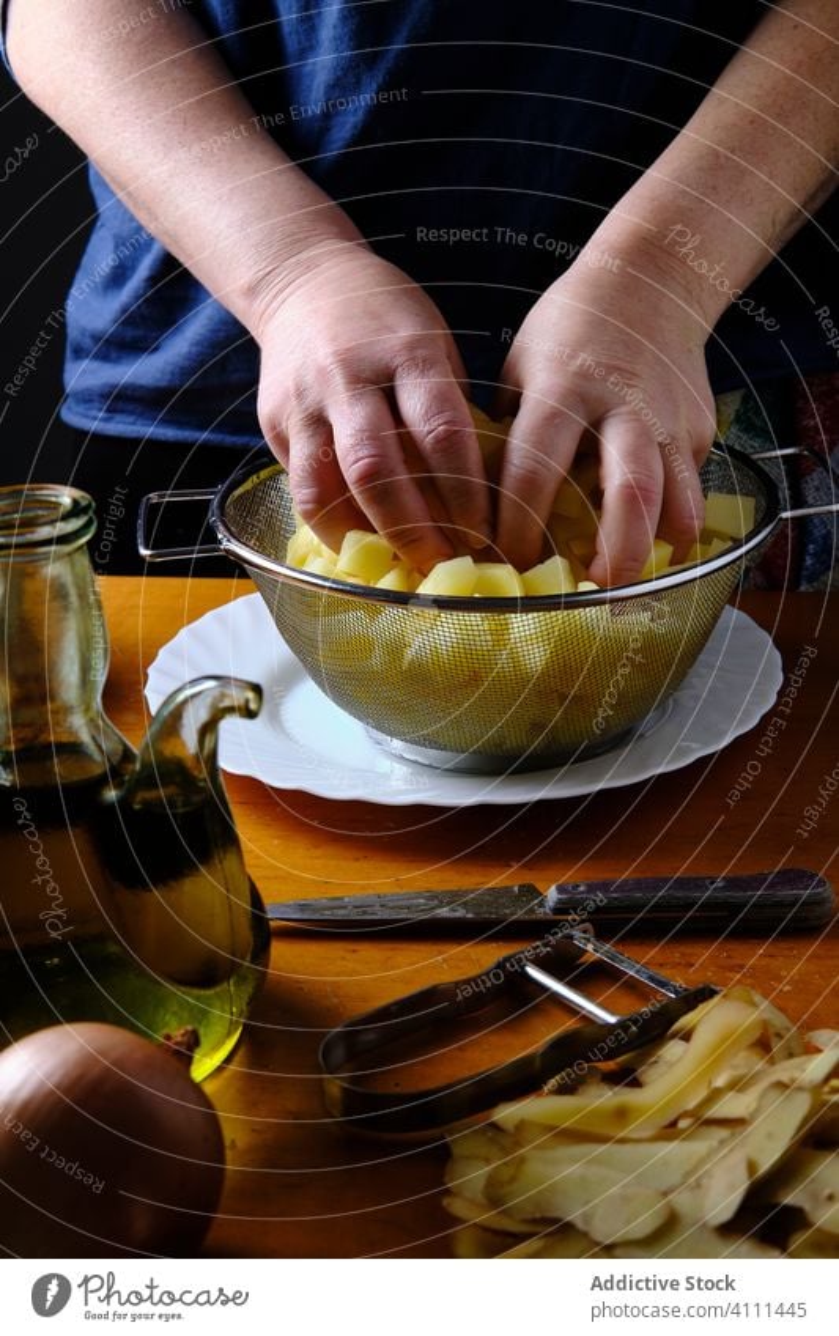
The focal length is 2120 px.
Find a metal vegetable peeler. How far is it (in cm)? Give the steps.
Pixel: (477, 1000)
Opposite edges: (326, 1088), (713, 987)
Span in pixels = sqrt((713 - 326)**2 + (1088 - 987)**2) = 400 px
Actual span ~ 13.7 cm
Distance from the camera = focal length * actual span / span in pixels = 2120 * 13.7 / 400 = 72.6 cm
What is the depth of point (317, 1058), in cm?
73.7
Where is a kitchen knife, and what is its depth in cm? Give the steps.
Pixel: (583, 905)
Opposite edges: (266, 910), (833, 900)
Span in pixels = sqrt((833 - 266)**2 + (910 - 900)**2) = 567 px
Actual span ~ 21.5 cm
Distance from the camera = focal length * actual span / span in pixels = 2120 * 21.5 / 567 = 80.4 cm
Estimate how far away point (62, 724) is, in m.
0.693
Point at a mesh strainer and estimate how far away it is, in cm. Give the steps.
Pixel: (485, 642)
Opposite edges: (140, 548), (698, 647)
Span in pixels = sqrt((698 - 140)**2 + (647 - 548)**2) = 567 px
Actual span ~ 24.2 cm
Distance from the camera = focal length * actual span / span in pixels = 2120 * 24.2 / 567 = 90.5 cm
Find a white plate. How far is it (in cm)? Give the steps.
Pixel: (383, 778)
Opposite edges: (151, 707), (756, 721)
Span in pixels = sqrt((756 - 151)**2 + (721 - 707)**2) = 605 px
Actual span ~ 27.5 cm
Distance from the camera = focal length * actual span / span in pixels = 2120 * 27.5 / 605 = 96.4 cm
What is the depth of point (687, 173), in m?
0.993
